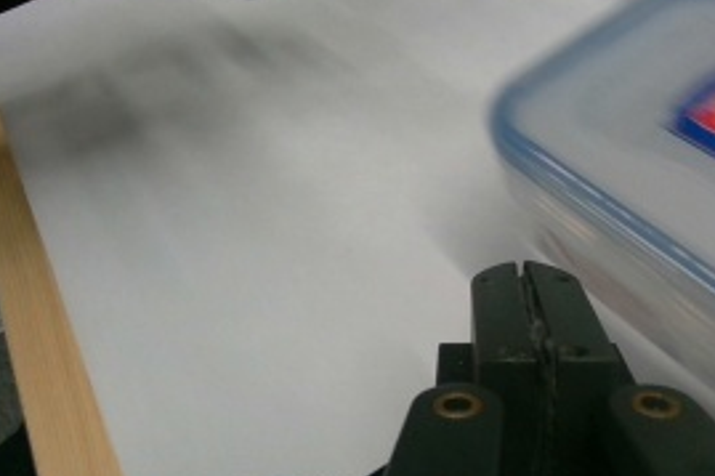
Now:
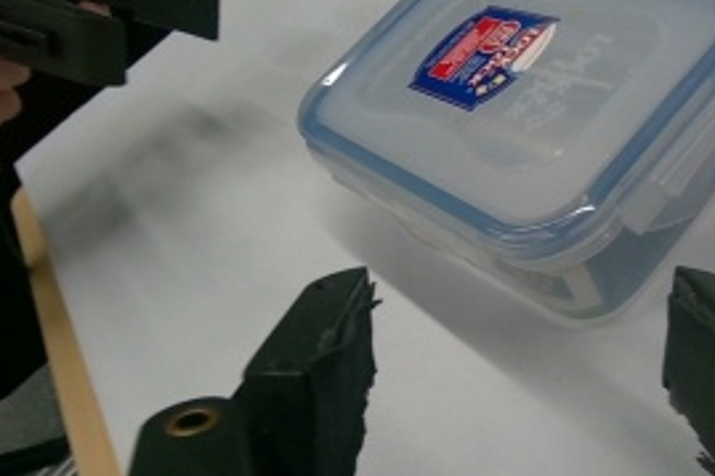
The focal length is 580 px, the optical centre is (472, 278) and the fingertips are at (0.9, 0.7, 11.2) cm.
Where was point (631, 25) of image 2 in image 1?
out of view
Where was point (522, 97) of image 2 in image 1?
out of view
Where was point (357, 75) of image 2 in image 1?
[571, 85]
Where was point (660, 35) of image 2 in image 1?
out of view
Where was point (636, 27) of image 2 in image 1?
out of view
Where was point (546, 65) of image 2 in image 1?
out of view
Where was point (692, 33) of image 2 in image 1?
out of view
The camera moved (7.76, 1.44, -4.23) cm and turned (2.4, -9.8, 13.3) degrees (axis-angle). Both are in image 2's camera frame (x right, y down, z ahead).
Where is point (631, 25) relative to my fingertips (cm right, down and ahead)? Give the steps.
Match in image 1: out of view, so can't triangulate
Depth by eye ≈ 14.2 cm
Right of the camera = (x − centre x) × depth ÷ focal length = (631 − 472) × 14.2 ÷ 580 = 3.9 cm
Down from the camera = (y − centre y) × depth ÷ focal length = (25 − 278) × 14.2 ÷ 580 = -6.2 cm
From the fingertips = (right, down, depth) − fingertips = (3.9, -6.2, 14.2) − (0.9, 0.7, 11.2) = (3.0, -6.9, 3.0) cm
If I closed now, would that point be between the fingertips? no
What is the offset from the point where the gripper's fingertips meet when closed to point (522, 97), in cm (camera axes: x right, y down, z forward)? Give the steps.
Match in image 1: out of view, so can't triangulate
Depth by eye ≈ 14.4 cm
Right of the camera = (x − centre x) × depth ÷ focal length = (522 − 472) × 14.4 ÷ 580 = 1.2 cm
Down from the camera = (y − centre y) × depth ÷ focal length = (97 − 278) × 14.4 ÷ 580 = -4.5 cm
From the fingertips = (right, down, depth) − fingertips = (1.2, -4.5, 14.4) − (0.9, 0.7, 11.2) = (0.3, -5.2, 3.2) cm
If I closed now, would that point be between the fingertips? no
